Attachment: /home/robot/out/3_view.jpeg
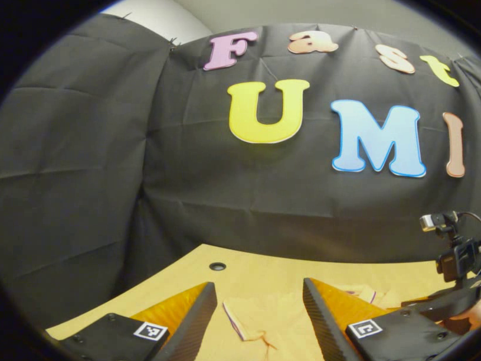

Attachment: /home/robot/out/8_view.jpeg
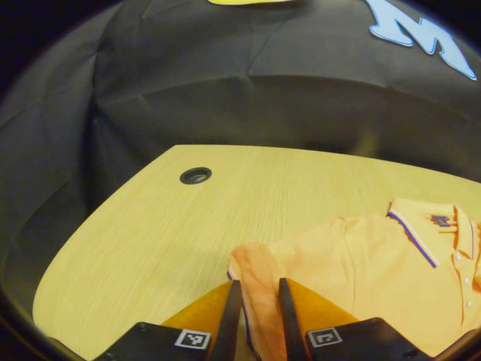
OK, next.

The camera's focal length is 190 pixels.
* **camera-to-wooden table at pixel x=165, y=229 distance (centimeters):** 19.8
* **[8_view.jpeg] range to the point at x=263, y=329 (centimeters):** 8.8
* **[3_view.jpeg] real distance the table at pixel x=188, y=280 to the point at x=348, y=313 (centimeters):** 51.2
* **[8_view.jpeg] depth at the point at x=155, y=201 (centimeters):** 24.9
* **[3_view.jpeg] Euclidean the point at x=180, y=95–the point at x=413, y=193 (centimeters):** 122.2
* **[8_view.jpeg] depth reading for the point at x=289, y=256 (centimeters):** 16.1
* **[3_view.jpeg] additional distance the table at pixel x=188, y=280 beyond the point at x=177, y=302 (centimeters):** 36.8
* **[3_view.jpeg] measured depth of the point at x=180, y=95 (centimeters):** 93.6
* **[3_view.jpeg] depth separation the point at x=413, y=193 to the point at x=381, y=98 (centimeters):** 8.8
